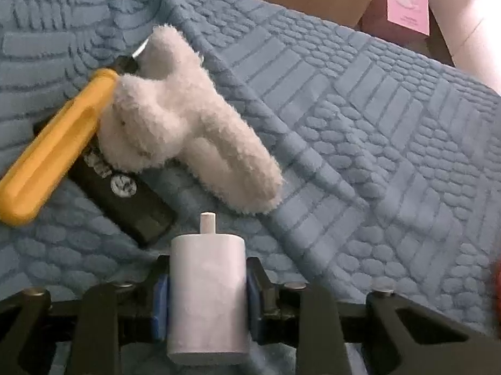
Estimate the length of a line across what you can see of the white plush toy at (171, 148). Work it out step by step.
Actual span ≈ 5.3 cm
Opposite edges: (137, 173), (231, 105)
Span in the image = √((231 − 137)² + (173 − 105)²) = 116 px
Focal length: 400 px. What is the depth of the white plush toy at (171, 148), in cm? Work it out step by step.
Distance from the camera = focal length × actual span ÷ span in the image = 400 × 5.3 ÷ 116 = 18.3 cm
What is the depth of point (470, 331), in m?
0.07
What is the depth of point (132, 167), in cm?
17.9
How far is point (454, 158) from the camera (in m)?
0.25
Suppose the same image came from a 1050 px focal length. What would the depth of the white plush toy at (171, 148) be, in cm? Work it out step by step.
Distance from the camera = focal length × actual span ÷ span in the image = 1050 × 5.3 ÷ 116 = 48.0 cm
